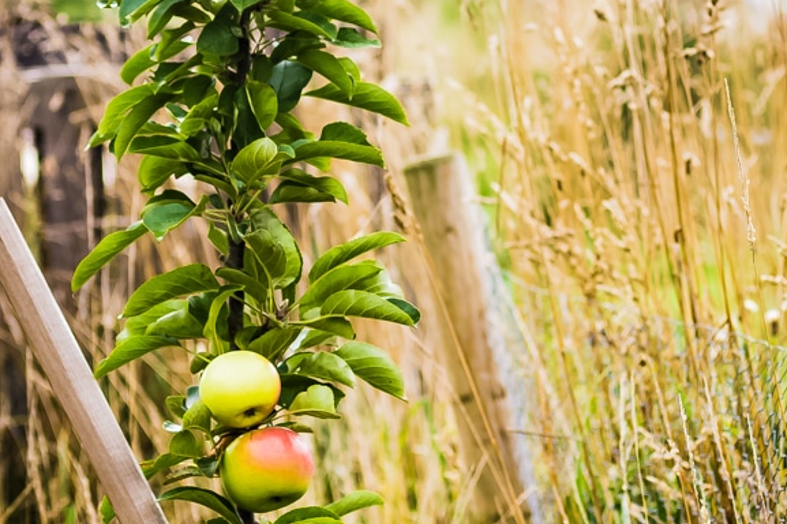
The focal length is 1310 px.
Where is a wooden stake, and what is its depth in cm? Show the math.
Location: (471, 333)
Endpoints: (435, 157), (508, 520)
Span in pixels = √((508 − 435)² + (520 − 157)²) = 370 px
Real span ≈ 49.7 cm
Distance from the camera = focal length × real span / span in pixels = 1310 × 49.7 / 370 = 176.0 cm
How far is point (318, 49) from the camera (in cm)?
111.7
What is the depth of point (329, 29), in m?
1.085
